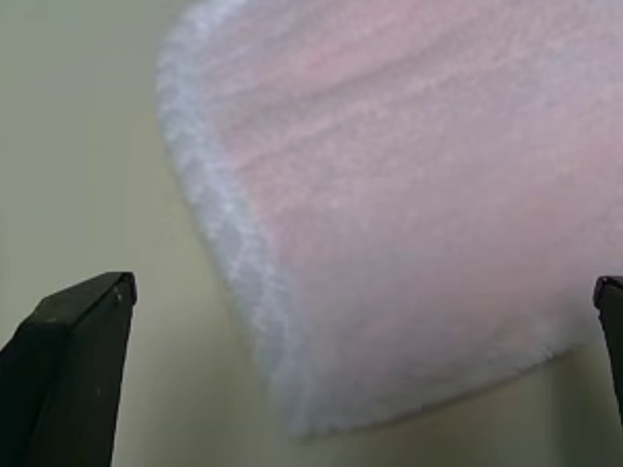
Hey, which is nearer the camera, pixel (9, 422) or pixel (244, 11)?
1) pixel (244, 11)
2) pixel (9, 422)
=> 2) pixel (9, 422)
Which one is more in the foreground, pixel (293, 293) or pixel (520, 445)?
1) pixel (293, 293)
2) pixel (520, 445)
=> 2) pixel (520, 445)
the depth at pixel (192, 252)?
1) 3.8 in
2) 1.0 in
3) 7.2 in
4) 2.0 in
=> 3) 7.2 in
Estimate how far pixel (520, 445) lies from pixel (489, 131) in the physical scene.
1) 4.1 in
2) 1.7 in
3) 2.6 in
=> 3) 2.6 in
is pixel (489, 131) nearer to camera compared to pixel (82, 7)
1) Yes
2) No
=> 1) Yes
